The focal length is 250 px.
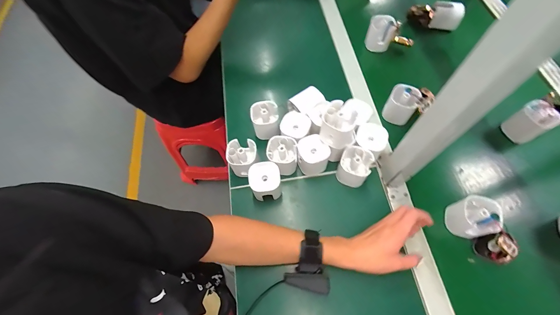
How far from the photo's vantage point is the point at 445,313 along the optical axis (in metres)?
0.39

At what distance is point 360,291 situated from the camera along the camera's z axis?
0.42 metres

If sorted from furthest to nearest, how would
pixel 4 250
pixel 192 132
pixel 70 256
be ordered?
pixel 192 132 > pixel 70 256 > pixel 4 250

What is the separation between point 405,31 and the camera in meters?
0.72

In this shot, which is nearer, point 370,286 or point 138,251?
point 138,251

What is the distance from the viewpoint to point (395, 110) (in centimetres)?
52.6

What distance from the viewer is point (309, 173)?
1.641 feet

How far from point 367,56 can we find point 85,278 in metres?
0.81

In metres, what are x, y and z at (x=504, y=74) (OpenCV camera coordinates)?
(0.193, -0.071, 0.216)

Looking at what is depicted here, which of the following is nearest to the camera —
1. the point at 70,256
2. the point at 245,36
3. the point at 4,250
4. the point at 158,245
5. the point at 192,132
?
the point at 4,250

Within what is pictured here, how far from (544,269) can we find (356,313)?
338mm

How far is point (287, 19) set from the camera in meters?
0.68

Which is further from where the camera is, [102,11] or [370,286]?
[102,11]

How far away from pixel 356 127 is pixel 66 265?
1.449 ft

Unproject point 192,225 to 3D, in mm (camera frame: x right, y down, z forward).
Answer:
(-126, 99, 363)

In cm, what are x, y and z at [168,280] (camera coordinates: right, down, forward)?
(-12.8, 14.1, 28.8)

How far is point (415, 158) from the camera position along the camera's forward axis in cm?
37.2

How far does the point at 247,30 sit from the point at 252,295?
0.59 metres

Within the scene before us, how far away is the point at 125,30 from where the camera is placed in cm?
51.8

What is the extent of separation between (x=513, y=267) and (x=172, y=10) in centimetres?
100.3

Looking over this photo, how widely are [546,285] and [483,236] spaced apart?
0.14 meters

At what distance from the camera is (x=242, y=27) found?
0.62m

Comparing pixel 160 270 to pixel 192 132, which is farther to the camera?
pixel 192 132
